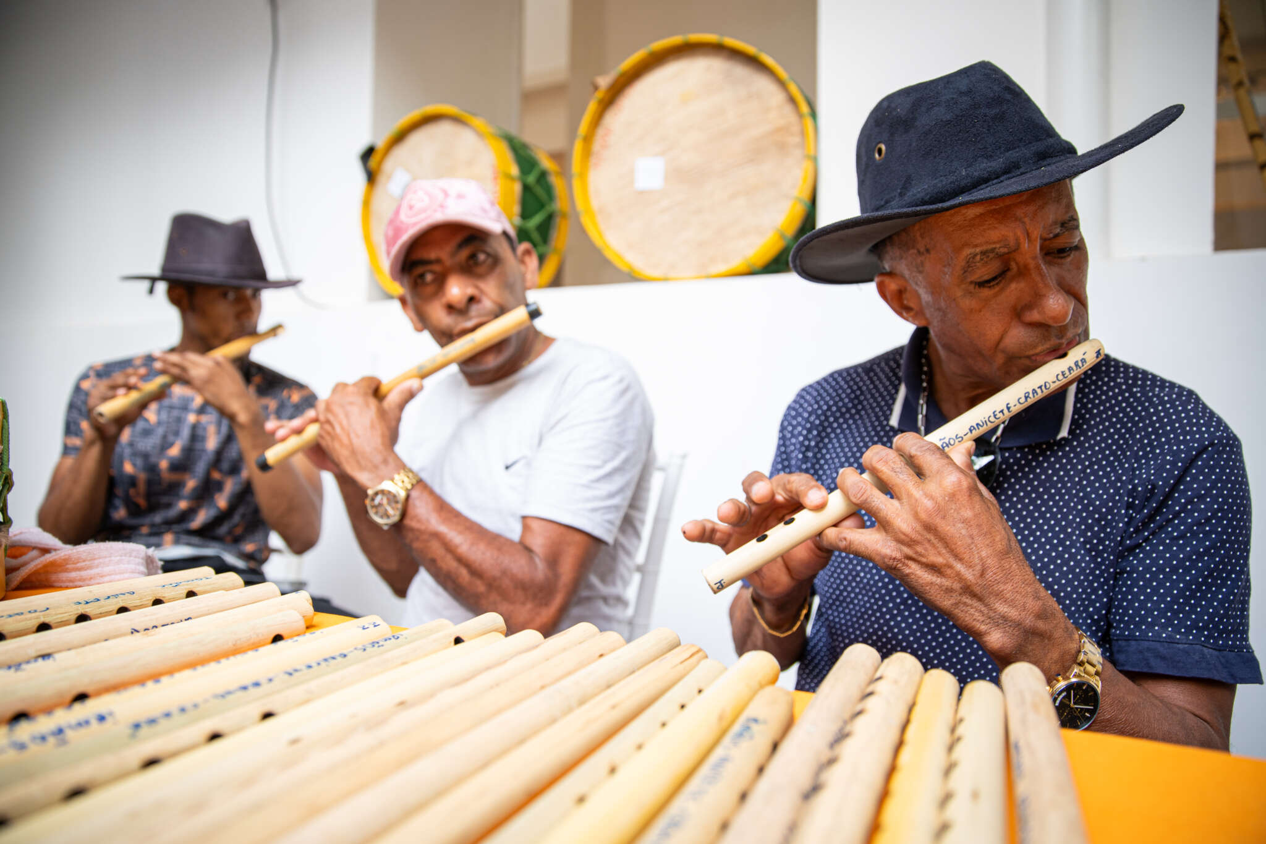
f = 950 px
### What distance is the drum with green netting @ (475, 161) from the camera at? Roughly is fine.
Around 1.9 metres

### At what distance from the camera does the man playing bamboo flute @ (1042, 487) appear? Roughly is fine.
Around 0.9 metres

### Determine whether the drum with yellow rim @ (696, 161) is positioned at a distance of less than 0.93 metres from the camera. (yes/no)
No

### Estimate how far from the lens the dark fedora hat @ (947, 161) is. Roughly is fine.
Around 0.9 metres

